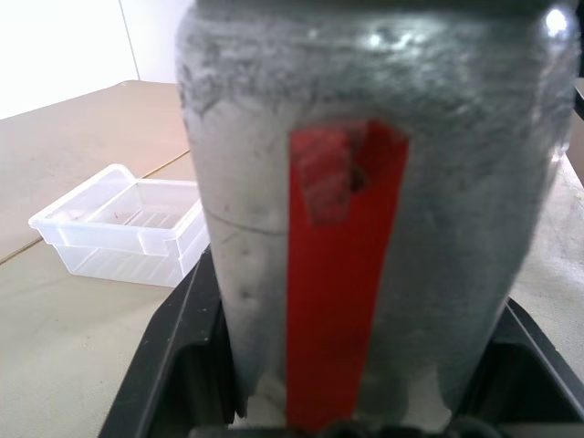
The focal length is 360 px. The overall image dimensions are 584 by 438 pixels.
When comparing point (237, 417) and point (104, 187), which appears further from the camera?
point (104, 187)

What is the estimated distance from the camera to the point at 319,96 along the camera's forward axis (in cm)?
5.0

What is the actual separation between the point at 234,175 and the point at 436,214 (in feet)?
0.10

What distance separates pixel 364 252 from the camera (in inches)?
2.27

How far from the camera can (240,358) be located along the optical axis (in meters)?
0.06

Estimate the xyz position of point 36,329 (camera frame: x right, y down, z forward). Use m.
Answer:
(-0.154, 0.066, 0.210)

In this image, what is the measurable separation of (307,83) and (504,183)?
32 millimetres

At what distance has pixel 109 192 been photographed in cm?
27.0

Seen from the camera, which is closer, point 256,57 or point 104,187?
point 256,57

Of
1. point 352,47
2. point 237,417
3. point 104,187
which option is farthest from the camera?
point 104,187

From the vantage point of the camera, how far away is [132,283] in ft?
0.77

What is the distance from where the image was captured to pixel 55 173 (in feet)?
1.35

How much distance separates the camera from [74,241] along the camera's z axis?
8.93 inches

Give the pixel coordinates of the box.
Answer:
(123, 227)

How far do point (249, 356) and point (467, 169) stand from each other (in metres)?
0.04

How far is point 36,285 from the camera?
245 millimetres

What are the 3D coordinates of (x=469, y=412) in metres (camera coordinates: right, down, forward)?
(0.033, 0.037, 0.067)
